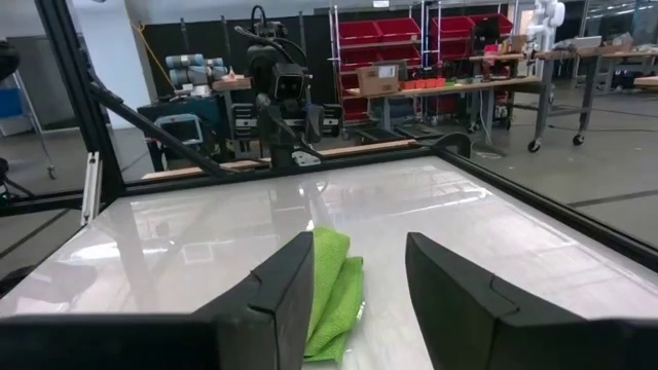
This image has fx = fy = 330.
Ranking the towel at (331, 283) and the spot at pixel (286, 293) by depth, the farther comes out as the towel at (331, 283).
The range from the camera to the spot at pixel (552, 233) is 44 centimeters.
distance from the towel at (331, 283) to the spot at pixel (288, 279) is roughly 29 centimeters
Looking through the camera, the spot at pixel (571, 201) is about 209 centimeters away.
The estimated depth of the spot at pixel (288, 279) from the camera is 7 centimeters.
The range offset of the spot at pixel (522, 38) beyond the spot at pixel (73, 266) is 268 centimeters.
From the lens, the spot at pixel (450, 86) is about 276 centimeters away.
